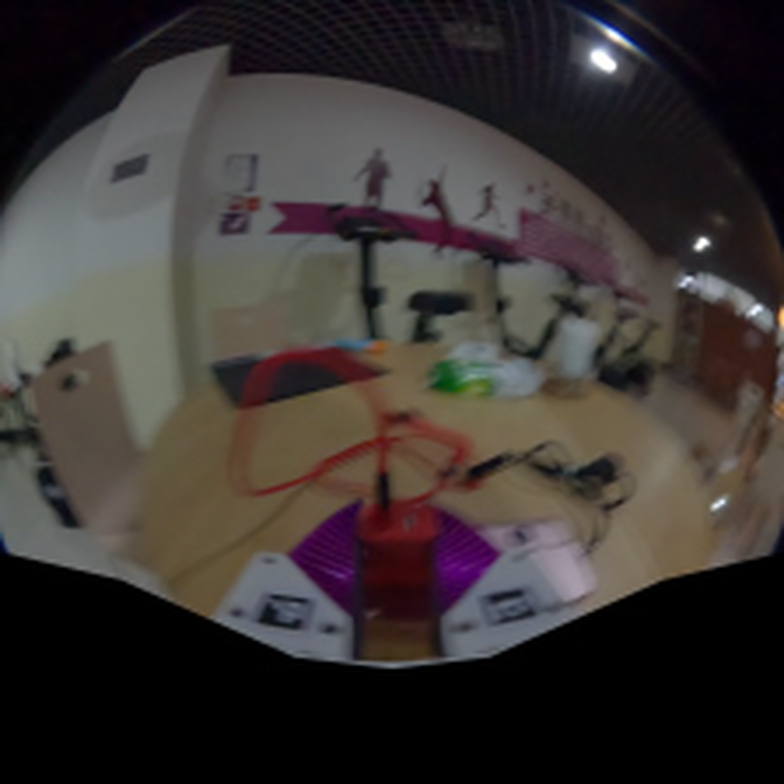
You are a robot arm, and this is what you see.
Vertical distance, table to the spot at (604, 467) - 3.2 centimeters
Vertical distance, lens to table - 19.0 centimeters
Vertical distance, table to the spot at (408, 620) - 2.7 centimeters
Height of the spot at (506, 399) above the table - 0.0 centimeters
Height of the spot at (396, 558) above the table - 5.5 centimeters
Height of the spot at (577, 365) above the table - 6.6 centimeters
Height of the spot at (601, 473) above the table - 2.7 centimeters
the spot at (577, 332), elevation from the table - 13.6 centimeters
